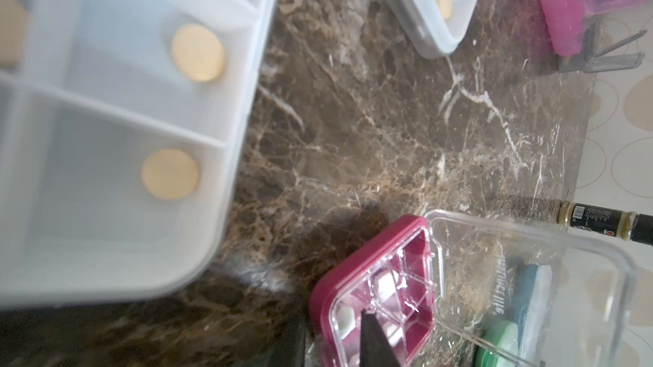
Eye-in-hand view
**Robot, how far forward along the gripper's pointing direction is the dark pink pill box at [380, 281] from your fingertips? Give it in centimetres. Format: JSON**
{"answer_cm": 2.2}

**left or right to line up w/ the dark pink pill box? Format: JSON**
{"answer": "right"}

